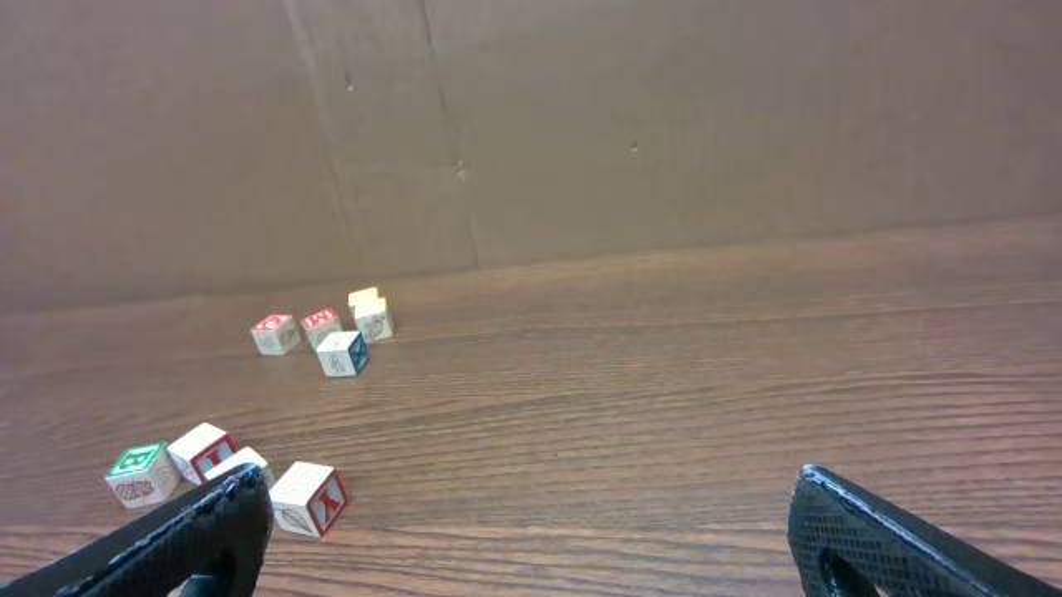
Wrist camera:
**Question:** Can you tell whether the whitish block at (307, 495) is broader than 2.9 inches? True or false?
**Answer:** False

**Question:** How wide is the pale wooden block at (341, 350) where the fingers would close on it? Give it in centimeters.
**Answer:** Maybe 4.2 centimeters.

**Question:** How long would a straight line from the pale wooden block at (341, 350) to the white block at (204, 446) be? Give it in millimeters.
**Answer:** Just about 127 millimeters.

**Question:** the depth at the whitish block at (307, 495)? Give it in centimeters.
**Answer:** That's 31.7 centimeters.

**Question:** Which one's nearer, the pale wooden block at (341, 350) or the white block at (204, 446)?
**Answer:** The white block, by the look of it.

